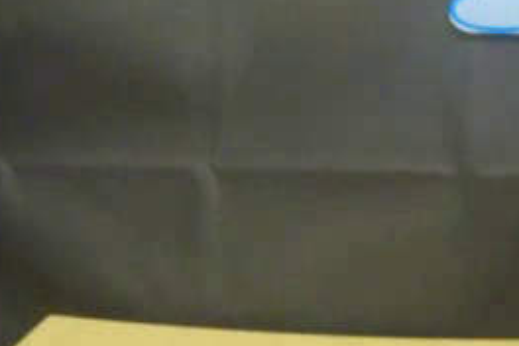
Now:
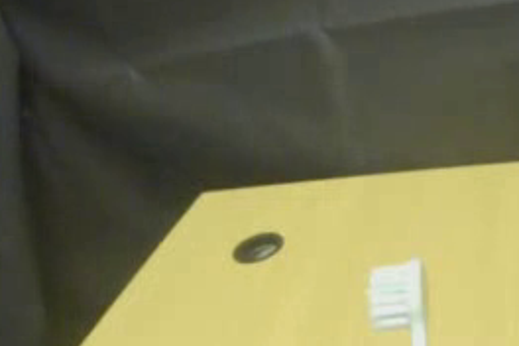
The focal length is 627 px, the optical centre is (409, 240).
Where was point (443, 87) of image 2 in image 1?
[312, 246]
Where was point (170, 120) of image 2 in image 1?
[33, 229]
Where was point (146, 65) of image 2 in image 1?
[30, 167]
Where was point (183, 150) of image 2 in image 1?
[39, 265]
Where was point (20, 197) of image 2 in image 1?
out of view
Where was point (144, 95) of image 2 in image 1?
[21, 197]
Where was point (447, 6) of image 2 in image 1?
[333, 164]
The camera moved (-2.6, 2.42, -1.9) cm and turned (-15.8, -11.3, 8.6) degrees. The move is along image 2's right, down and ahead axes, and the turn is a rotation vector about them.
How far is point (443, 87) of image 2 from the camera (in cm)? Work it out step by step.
Same point in image 1: (312, 246)
Lens distortion: too large to triangulate
Estimated depth ≈ 80.0 cm
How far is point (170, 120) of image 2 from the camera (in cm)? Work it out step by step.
Same point in image 1: (33, 229)
Lens distortion: too large to triangulate
Estimated depth ≈ 88.7 cm
